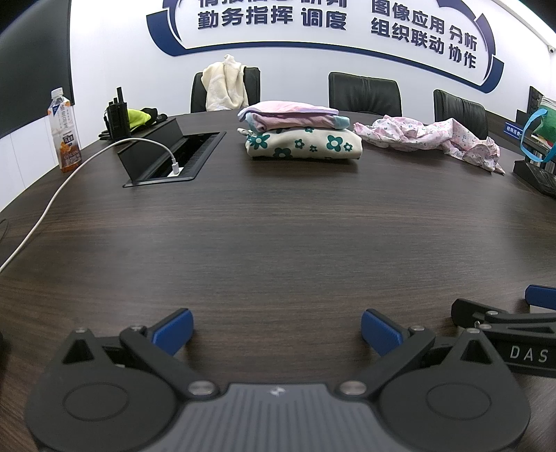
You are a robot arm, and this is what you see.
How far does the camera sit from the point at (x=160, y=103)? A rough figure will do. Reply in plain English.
The camera is separated from the point at (x=160, y=103) by 209 cm.
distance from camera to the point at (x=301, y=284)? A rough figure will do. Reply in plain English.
The point at (x=301, y=284) has a depth from the camera of 18 cm.
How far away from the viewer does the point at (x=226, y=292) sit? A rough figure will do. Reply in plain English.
The camera's distance to the point at (x=226, y=292) comes out to 18 cm.
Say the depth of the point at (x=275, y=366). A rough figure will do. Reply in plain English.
The point at (x=275, y=366) sits 13 cm from the camera.
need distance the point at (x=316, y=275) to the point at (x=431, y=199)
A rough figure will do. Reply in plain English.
Taking depth into account, the point at (x=316, y=275) and the point at (x=431, y=199) are 23 cm apart.
